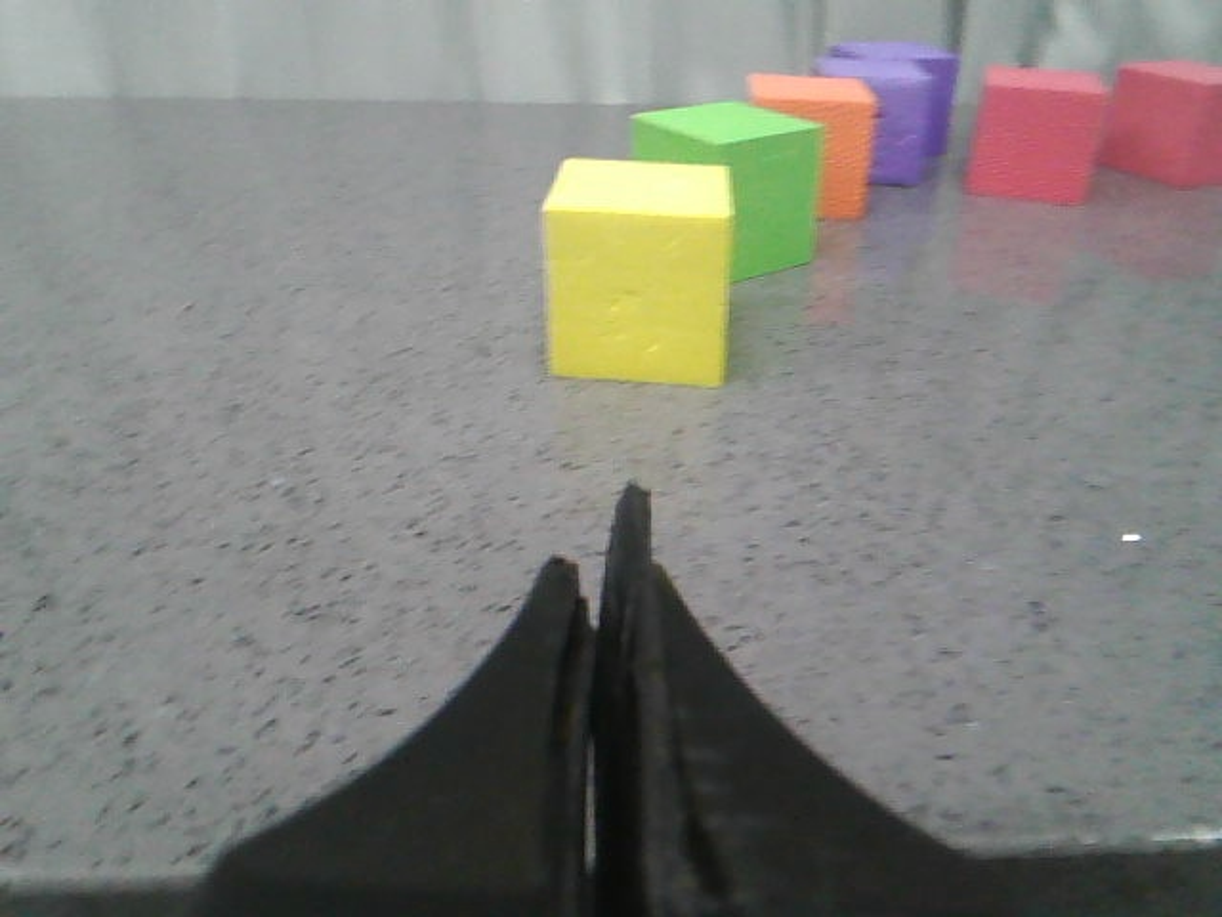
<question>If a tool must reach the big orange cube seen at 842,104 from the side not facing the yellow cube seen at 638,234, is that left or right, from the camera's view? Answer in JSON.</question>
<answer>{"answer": "right"}</answer>
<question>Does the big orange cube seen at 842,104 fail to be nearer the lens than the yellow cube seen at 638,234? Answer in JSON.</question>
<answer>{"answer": "yes"}</answer>
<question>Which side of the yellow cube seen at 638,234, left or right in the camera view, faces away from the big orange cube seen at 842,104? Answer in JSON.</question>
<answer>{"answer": "left"}</answer>
